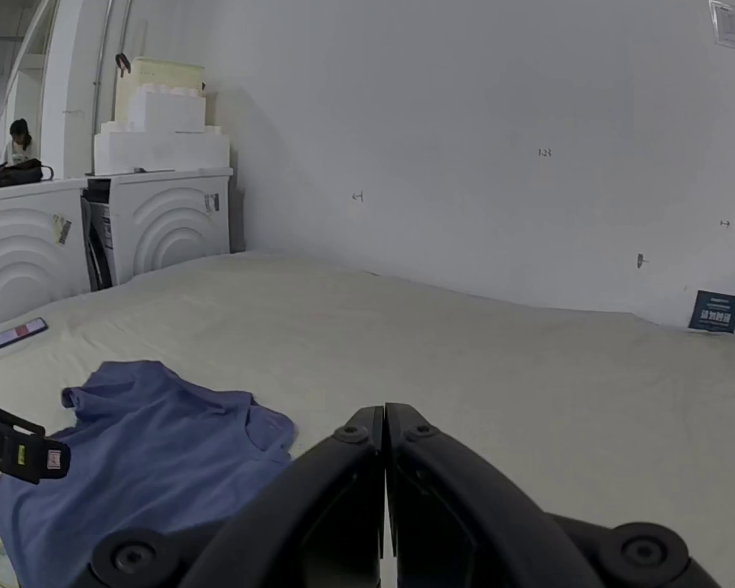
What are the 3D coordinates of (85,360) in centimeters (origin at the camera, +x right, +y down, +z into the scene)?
(-57.6, 15.2, 58.7)

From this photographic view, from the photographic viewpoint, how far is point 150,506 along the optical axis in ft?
1.086

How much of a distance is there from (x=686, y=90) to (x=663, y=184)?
0.308 m

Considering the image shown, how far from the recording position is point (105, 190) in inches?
39.41

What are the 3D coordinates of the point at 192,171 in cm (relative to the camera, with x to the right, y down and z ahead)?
(-70.3, -46.5, 126.9)

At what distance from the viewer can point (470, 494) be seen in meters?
0.064

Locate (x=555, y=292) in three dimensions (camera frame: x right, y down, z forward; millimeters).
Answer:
(588, 5, 1028)

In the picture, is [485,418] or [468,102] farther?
[468,102]

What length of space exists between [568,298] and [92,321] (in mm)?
1345

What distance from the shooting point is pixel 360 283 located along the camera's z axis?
113.4 centimetres

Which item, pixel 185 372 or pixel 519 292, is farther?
pixel 519 292

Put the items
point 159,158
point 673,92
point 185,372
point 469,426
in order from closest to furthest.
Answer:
point 469,426 → point 185,372 → point 673,92 → point 159,158

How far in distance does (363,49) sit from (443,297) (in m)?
0.939

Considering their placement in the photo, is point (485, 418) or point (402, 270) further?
point (402, 270)

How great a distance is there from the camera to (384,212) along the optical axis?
4.125 feet

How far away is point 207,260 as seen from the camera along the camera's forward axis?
1266mm

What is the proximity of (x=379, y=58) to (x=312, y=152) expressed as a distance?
45.0 centimetres

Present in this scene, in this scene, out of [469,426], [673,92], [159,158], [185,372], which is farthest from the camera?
[159,158]

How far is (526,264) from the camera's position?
1.054 m

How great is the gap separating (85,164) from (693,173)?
2650 mm

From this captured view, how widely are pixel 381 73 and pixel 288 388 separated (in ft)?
3.567

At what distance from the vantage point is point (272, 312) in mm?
876

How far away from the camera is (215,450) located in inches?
17.30
